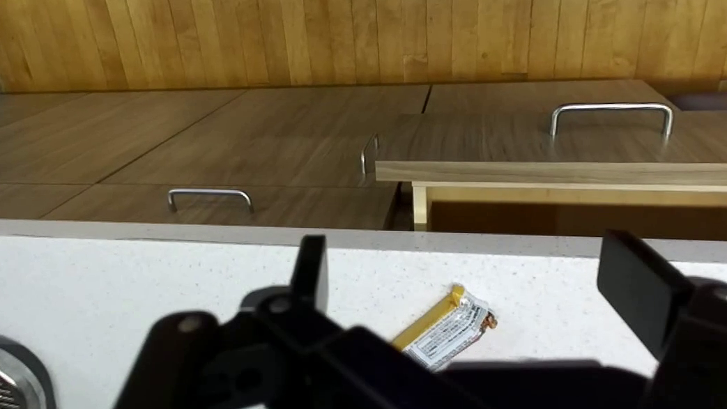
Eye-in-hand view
Operator: Find the depth of the white counter at (127, 291).
Robot: about 532 mm
Operator: From the surface at (350, 102), how far is the white counter at (127, 291)?
Robot: about 637 mm
Operator: How far is the surface at (350, 102) from where the picture was taken?
Robot: about 1049 mm
Operator: Given the surface at (26, 333) and the yellow-wrapped bar at (445, 329), return the one farther from the camera.
Robot: the surface at (26, 333)
Operator: Depth to the surface at (414, 47), please.
Robot: about 1188 mm
